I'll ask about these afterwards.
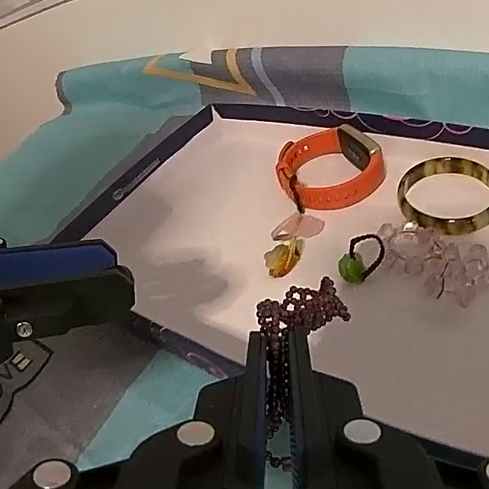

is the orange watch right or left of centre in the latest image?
right
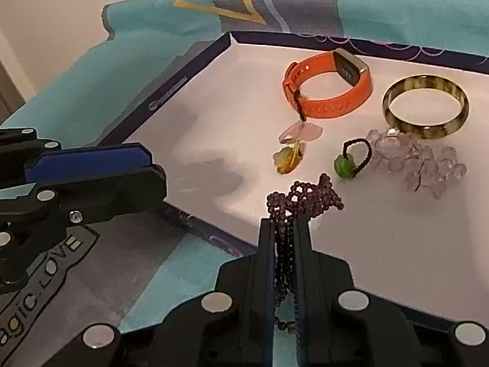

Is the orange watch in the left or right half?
right
